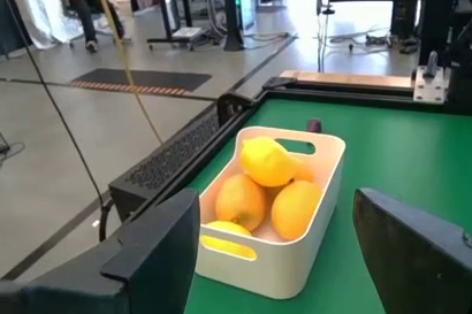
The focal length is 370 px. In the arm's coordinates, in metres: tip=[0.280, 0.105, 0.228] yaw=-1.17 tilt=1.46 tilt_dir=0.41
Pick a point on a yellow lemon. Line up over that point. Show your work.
Yellow lemon: at (268, 165)
Going straight down, the gripper lands: below the picture
Error right in the picture ~ 0.002 m
Error up in the picture ~ 0.267 m
Picture right, in the arm's axes = (cos(yaw), sin(yaw)) = (cos(-1.17), sin(-1.17)) = (0.390, -0.921)
Picture up, in the arm's axes = (-sin(yaw), cos(yaw)) = (0.921, 0.390)
Move = error right * picture right + error up * picture up = 0.002 * (0.390, -0.921) + 0.267 * (0.921, 0.390) = (0.247, 0.102) m
Goal = tip + move = (0.280, 0.105) + (0.247, 0.102) = (0.527, 0.207) m
Length of the move = sqrt(0.247**2 + 0.102**2) = 0.267 m
Already lined up (within 0.02 m)? 0.267 >= 0.02, so no
